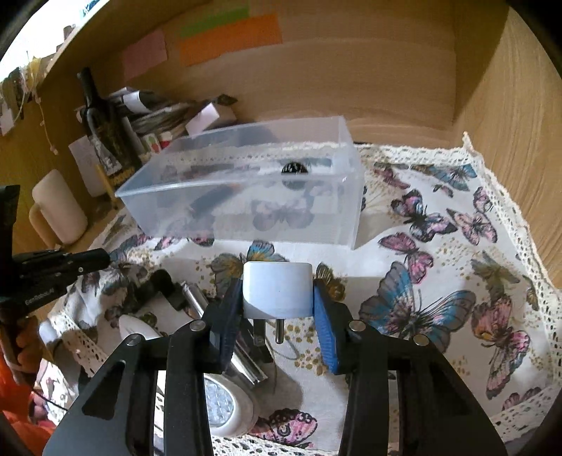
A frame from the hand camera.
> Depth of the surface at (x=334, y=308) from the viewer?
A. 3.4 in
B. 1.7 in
A
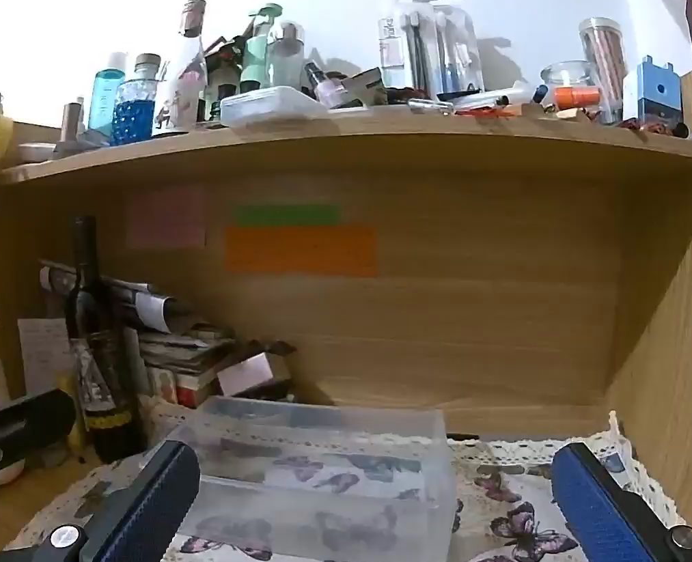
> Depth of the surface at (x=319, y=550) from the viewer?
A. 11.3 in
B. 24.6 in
A
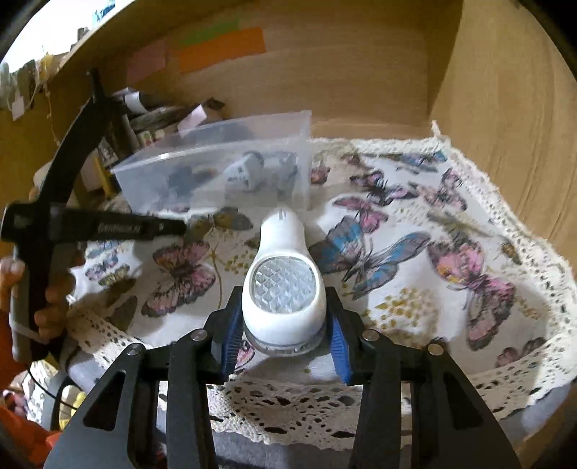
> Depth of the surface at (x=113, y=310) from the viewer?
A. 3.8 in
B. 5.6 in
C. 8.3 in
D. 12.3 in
B
